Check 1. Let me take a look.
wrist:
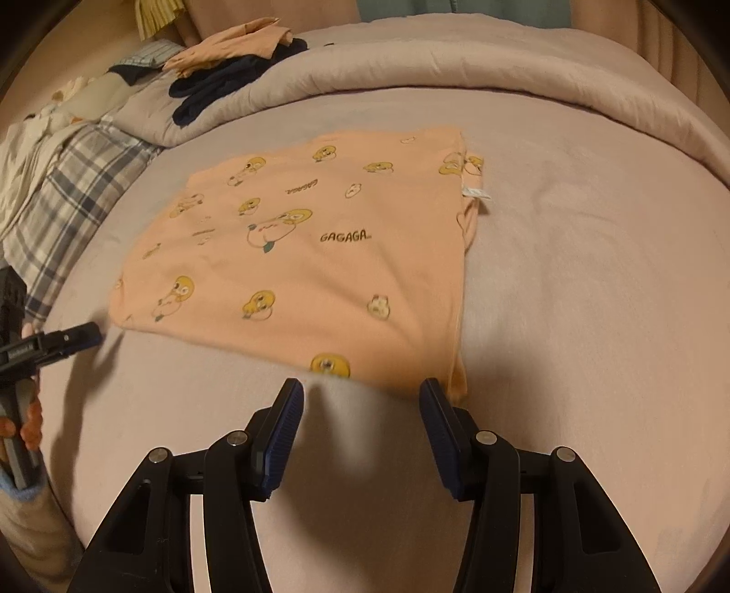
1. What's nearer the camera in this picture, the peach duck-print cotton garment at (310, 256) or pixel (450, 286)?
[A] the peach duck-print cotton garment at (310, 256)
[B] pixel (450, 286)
[B]
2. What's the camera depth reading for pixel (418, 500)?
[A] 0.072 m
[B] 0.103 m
[B]
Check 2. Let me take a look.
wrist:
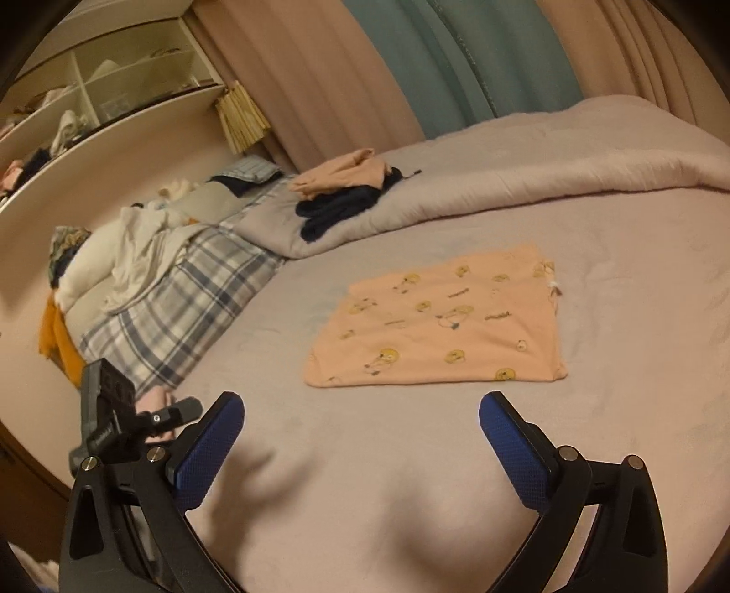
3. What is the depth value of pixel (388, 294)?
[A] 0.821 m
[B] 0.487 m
[B]
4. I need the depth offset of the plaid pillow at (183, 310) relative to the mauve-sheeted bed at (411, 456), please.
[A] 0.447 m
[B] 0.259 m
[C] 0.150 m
[A]
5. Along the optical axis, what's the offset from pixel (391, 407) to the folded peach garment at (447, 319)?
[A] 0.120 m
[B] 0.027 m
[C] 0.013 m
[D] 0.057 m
[D]
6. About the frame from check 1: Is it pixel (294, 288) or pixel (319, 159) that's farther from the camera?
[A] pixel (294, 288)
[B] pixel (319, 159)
[B]
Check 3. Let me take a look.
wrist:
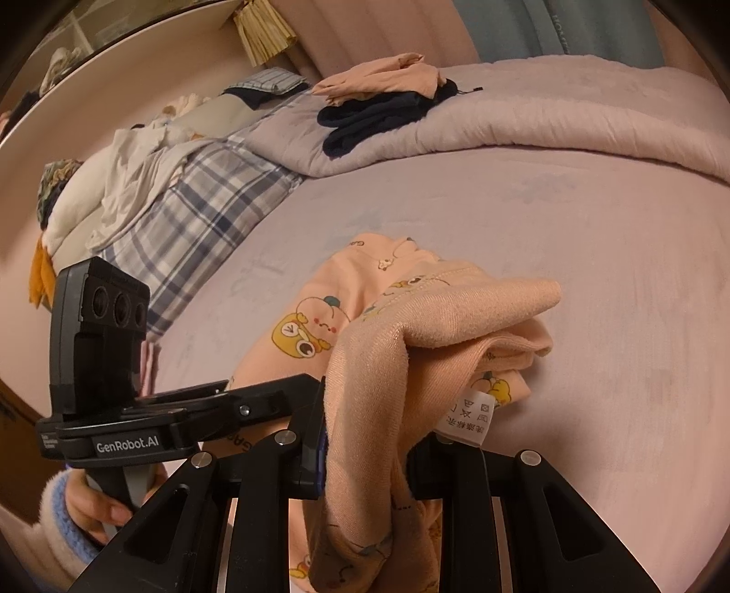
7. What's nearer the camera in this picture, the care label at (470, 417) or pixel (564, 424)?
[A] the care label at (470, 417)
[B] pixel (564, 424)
[A]
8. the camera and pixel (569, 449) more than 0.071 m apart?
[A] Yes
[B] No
[A]
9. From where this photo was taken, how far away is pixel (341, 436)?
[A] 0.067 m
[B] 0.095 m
[A]
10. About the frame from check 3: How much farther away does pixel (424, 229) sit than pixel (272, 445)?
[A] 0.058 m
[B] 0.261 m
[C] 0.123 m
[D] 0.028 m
[B]
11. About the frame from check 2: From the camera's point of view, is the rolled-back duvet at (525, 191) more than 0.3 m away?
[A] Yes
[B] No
[A]
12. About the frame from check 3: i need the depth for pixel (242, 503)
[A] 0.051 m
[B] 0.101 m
[A]
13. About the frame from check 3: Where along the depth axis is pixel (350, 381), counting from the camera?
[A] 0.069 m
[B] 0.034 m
[A]
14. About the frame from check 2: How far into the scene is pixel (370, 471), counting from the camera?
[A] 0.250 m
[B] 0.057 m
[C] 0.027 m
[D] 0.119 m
[A]
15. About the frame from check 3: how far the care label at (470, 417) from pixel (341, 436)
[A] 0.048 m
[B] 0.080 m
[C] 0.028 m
[A]
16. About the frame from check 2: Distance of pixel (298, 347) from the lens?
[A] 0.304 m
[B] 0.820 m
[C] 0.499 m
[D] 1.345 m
[C]
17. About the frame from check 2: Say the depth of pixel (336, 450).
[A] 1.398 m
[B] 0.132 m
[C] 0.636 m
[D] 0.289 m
[D]
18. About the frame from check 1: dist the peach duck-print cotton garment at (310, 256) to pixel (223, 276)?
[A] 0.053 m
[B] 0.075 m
[B]
